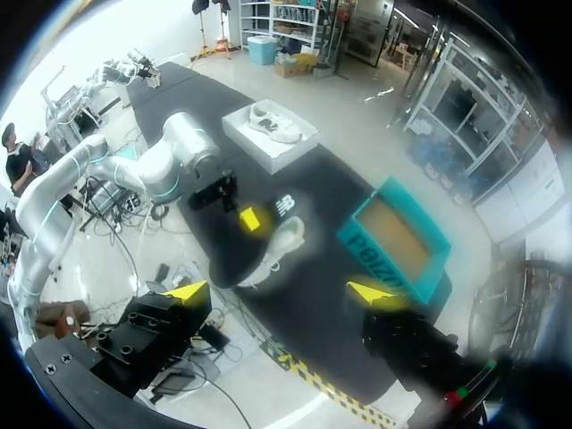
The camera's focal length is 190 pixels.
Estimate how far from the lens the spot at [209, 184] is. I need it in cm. 34.2 cm from the camera.
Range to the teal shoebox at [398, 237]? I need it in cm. Approximately 67.2 cm.
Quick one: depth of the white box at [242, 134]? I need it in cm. Depth: 73.6 cm.
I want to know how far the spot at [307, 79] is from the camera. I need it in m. About 2.665 m.
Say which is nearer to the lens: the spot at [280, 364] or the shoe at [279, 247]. The shoe at [279, 247] is nearer the lens.
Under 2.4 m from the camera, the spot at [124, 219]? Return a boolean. True
